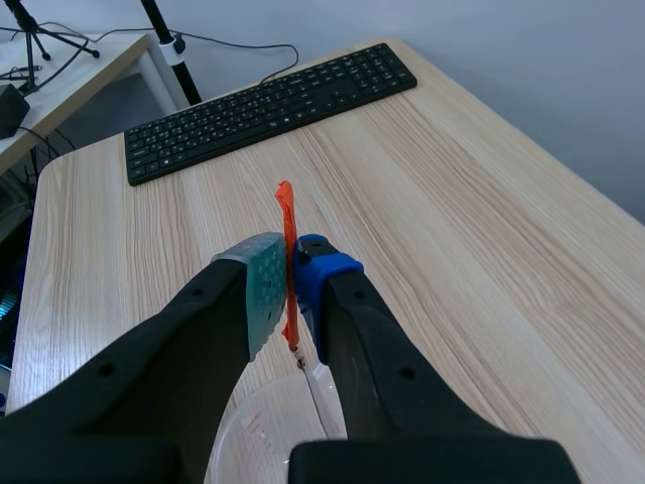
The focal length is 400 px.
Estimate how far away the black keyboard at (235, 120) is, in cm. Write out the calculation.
True span ≈ 42.1 cm
Edges: (125, 159), (402, 62)
Apparent span = √((402 - 125)² + (159 - 62)²) = 293 px
Depth = focal length · true span / apparent span = 400 · 42.1 / 293 = 57.5 cm
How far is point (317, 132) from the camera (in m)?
0.53
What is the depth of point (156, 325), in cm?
7.5
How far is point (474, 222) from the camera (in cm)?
39.9
